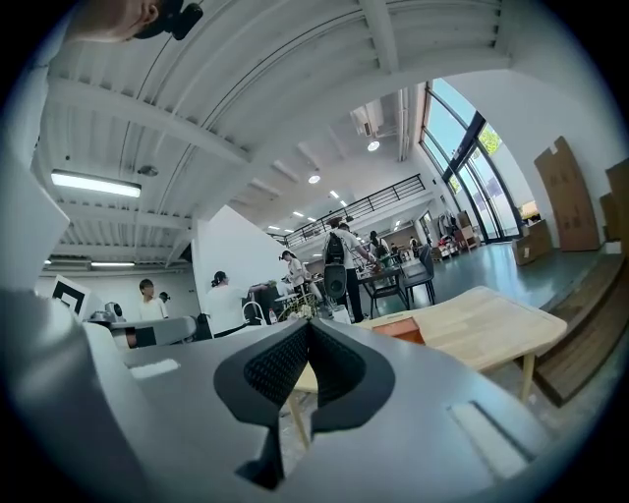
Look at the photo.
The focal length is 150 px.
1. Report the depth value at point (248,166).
About 1.59 m.
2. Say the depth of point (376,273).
About 2.06 m.
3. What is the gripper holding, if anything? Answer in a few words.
Nothing, it's empty
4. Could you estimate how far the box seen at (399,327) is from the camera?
About 0.67 m.
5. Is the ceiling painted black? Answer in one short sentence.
No, the ceiling is white.
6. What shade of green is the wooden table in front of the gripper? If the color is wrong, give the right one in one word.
Beige
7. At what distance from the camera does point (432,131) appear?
About 3.22 m.
